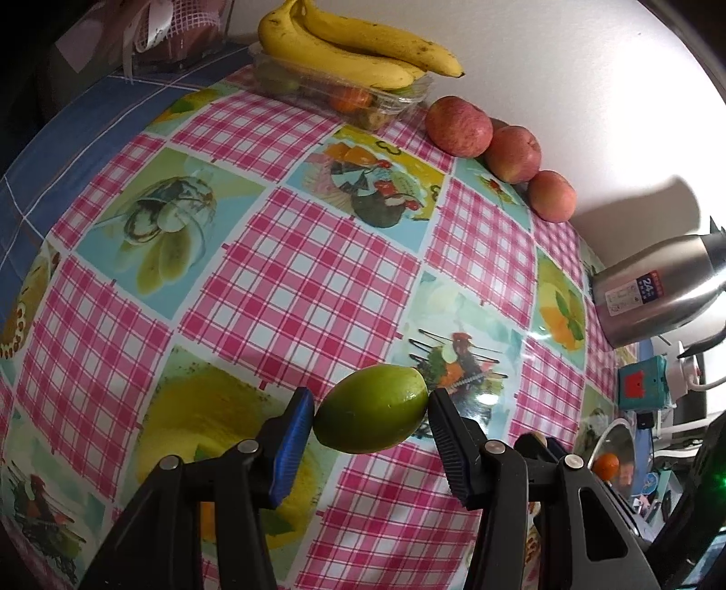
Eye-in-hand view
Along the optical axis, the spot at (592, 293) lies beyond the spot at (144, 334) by nineteen centimetres.
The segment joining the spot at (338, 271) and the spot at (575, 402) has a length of twenty-eight centimetres.
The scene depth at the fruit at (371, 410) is ten centimetres.
